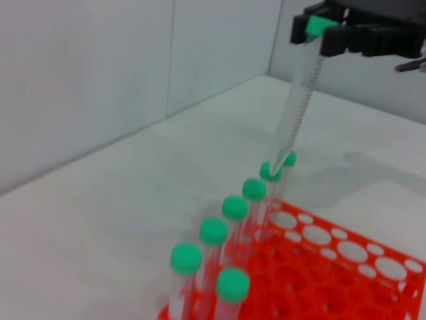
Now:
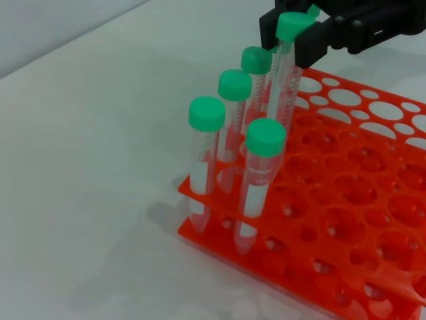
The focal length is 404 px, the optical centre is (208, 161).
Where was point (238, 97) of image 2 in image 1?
[216, 242]
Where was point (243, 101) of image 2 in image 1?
[220, 245]
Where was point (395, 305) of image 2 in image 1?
out of view
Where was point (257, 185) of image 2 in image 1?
out of view
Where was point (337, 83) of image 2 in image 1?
[311, 220]
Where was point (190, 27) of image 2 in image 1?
[190, 149]
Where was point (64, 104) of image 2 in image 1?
[69, 218]
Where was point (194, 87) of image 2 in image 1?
[186, 208]
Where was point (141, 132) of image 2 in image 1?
[133, 250]
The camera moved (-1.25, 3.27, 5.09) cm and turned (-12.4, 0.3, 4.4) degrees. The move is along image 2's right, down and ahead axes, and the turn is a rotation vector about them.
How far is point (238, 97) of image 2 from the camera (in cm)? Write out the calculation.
In image 1: (216, 242)
Lens distortion: small
Without the rotation = (216, 242) rotated by (12.4, -0.3, -4.4) degrees = (216, 153)
Parallax in y = 153 - 97 = 56 px
Pixels from centre = 153 - 161 = -8 px
Depth = (focal length · move down - pixels from centre · move ahead) / parallax = (404 · 3.27 - (-8) · 5.09) / 56 = (1321.08 - (-40.72)) / 56 = 1361.8 / 56 = 24.3 cm
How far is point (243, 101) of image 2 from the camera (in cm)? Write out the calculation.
In image 1: (220, 245)
Lens distortion: small
Without the rotation = (220, 245) rotated by (12.4, -0.3, -4.4) degrees = (221, 155)
Parallax in y = 155 - 101 = 54 px
Pixels from centre = 155 - 161 = -6 px
Depth = (focal length · move down - pixels from centre · move ahead) / parallax = (404 · 3.27 - (-6) · 5.09) / 54 = (1321.08 - (-30.54)) / 54 = 1351.62 / 54 = 25.0 cm
